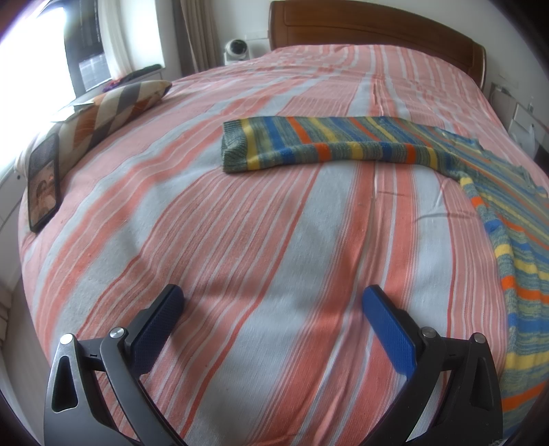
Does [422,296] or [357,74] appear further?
[357,74]

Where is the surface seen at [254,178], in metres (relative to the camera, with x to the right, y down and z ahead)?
(-0.013, -0.035, 0.146)

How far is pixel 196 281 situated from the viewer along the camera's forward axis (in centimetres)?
9.7

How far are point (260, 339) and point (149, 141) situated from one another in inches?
9.46

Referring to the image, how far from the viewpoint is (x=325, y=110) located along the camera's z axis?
235 mm

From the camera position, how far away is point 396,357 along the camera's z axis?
5.8cm

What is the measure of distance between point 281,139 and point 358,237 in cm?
12.1

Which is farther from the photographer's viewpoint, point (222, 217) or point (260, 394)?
point (222, 217)

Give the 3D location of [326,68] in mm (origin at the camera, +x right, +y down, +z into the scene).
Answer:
(187, -554, 570)

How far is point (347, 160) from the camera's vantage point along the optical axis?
15.7 cm

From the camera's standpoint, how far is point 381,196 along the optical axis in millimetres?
129

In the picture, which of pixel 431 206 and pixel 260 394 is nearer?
pixel 260 394

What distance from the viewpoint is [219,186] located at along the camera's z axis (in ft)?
0.47

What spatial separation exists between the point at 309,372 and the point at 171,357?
0.06 m

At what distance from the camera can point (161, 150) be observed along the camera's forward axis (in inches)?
7.35

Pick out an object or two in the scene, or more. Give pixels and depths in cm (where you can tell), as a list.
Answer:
- striped knit sweater (343, 144): 15.6 cm
- phone (43, 182)
- patterned pillow (113, 106): 25.9 cm

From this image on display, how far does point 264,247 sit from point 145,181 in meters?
0.12

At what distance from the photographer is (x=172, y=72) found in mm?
1456
